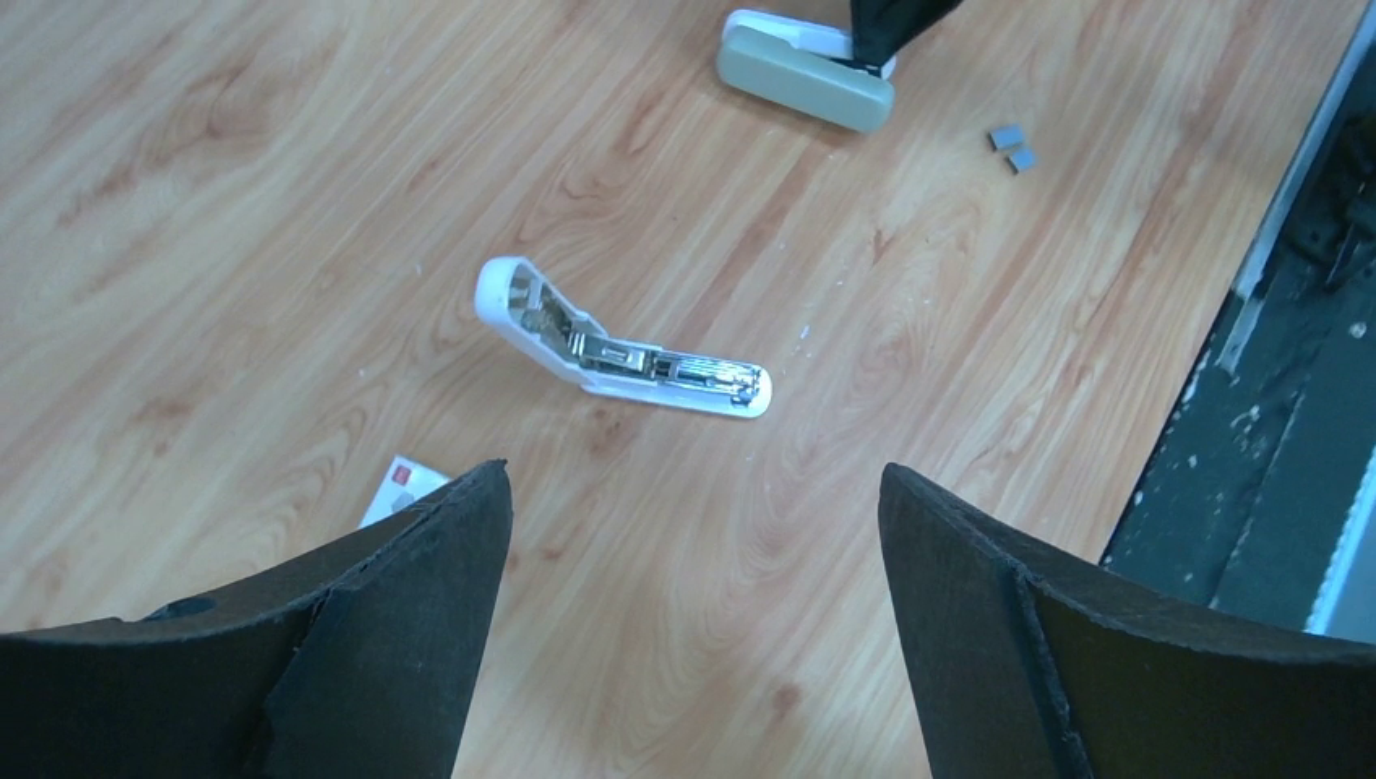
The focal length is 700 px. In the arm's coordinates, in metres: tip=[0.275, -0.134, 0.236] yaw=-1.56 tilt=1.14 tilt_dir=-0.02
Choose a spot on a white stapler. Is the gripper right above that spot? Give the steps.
White stapler: pixel (625, 344)
Where the gripper would land: (665, 534)
Offset right in the image ~ -0.023 m
Offset up in the image ~ 0.092 m
Image right, in the arm's axes = (cos(yaw), sin(yaw)) = (cos(-1.56), sin(-1.56)) = (0.011, -1.000)
Image up, in the arm's axes = (-sin(yaw), cos(yaw)) = (1.000, 0.011)
Move = offset right * image right + offset up * image up = -0.023 * (0.011, -1.000) + 0.092 * (1.000, 0.011) = (0.092, 0.024) m
Goal = tip + move = (0.275, -0.134) + (0.092, 0.024) = (0.367, -0.110) m
Length of the move = sqrt(0.092**2 + 0.024**2) = 0.095 m
Lined up (within 0.02 m)? 0.095 >= 0.02, so no
